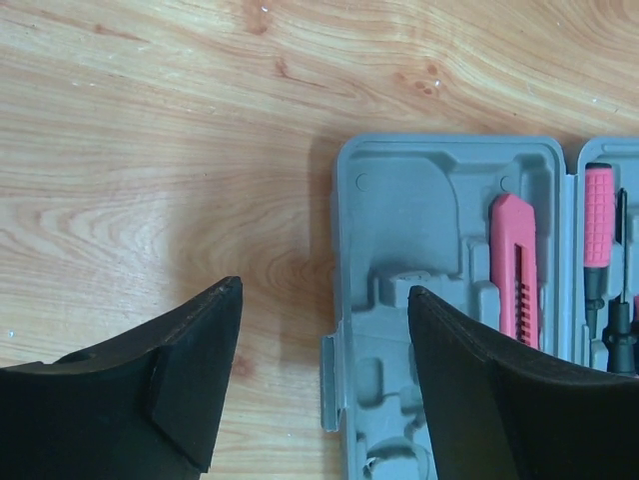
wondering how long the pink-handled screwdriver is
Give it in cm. 7.9
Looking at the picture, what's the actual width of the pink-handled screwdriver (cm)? 1.3
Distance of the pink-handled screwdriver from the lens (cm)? 20.3
